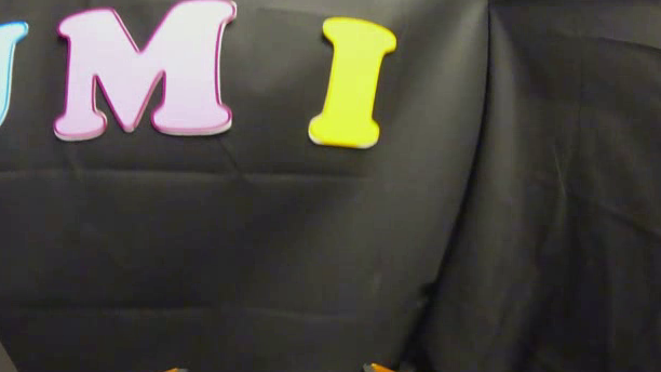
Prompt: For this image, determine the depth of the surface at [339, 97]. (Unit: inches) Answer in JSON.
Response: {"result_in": 27.2}

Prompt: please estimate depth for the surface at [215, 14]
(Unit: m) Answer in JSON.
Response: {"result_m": 0.579}

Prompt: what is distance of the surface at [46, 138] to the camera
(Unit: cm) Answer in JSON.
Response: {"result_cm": 51.7}

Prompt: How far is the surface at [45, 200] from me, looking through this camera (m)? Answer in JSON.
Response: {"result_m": 0.536}

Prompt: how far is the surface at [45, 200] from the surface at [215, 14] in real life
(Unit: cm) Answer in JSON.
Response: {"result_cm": 53.4}

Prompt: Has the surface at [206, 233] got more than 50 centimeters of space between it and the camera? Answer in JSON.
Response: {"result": true}

